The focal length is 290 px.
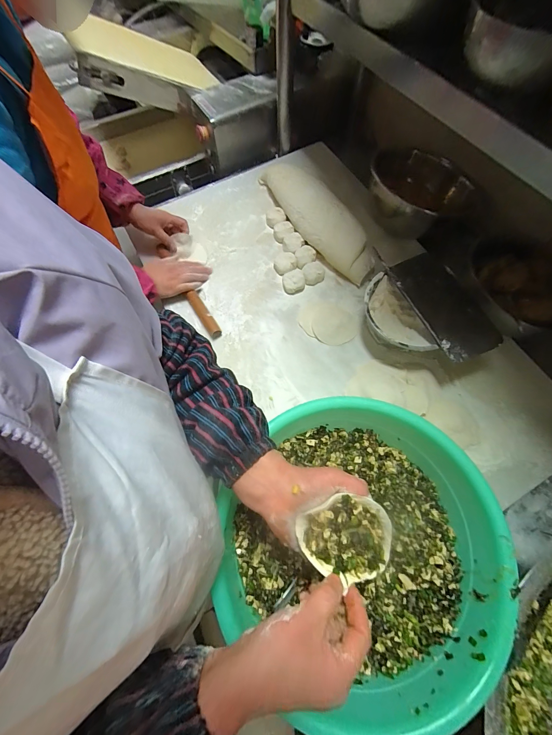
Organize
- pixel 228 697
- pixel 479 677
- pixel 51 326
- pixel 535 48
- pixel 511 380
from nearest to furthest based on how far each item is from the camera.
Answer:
pixel 51 326
pixel 228 697
pixel 479 677
pixel 535 48
pixel 511 380

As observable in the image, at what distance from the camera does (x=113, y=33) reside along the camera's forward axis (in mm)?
739

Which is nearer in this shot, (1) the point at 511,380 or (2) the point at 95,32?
(1) the point at 511,380

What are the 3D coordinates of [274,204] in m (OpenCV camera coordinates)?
(-0.003, -0.419, 0.756)

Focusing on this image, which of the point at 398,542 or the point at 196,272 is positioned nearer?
the point at 398,542

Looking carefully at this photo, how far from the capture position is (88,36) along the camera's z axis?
0.753 meters

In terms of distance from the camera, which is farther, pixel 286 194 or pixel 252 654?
pixel 286 194

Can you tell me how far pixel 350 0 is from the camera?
0.448 meters

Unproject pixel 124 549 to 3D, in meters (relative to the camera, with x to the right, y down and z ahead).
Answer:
(-0.083, 0.101, 0.162)

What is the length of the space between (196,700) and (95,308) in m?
0.277

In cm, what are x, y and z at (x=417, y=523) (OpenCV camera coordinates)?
(20.3, 22.4, 42.2)

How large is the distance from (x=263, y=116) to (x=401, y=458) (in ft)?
2.934

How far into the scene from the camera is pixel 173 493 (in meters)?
0.218

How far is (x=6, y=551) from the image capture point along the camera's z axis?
5.06 inches

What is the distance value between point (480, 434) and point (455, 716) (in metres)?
0.400

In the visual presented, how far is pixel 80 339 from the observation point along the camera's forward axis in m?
0.172

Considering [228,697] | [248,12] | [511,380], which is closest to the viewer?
[228,697]

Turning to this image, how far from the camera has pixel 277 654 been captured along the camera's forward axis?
221 millimetres

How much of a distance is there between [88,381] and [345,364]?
52.2 cm

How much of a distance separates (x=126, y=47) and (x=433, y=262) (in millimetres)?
933

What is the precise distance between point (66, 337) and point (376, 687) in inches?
19.63

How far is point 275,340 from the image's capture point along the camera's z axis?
0.652 metres

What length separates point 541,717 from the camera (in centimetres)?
33.5
